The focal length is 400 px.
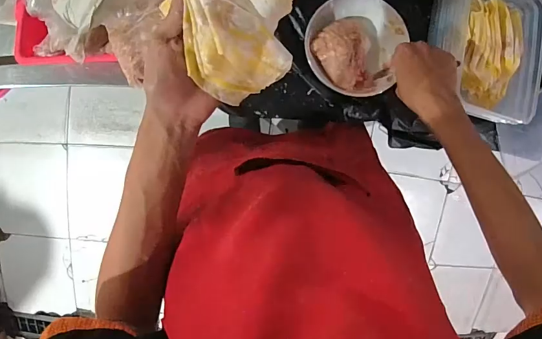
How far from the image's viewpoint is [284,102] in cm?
64.8

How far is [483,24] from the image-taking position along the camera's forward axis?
0.506 m

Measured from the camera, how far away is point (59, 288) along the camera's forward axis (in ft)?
5.018

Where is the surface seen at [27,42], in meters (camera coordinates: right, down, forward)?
(-0.377, -0.212, 0.514)

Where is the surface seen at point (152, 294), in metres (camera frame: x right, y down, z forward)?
(-0.126, 0.125, 0.389)

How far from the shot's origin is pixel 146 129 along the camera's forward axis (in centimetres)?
36.5

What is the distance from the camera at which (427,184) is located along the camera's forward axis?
166.9cm

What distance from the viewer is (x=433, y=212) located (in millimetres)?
1679

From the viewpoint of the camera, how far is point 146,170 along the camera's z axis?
37.5 centimetres

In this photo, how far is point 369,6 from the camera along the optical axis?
0.623 m

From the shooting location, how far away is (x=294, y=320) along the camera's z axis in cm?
24.3

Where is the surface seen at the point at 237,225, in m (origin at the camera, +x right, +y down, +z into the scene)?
(-0.032, 0.052, 0.372)
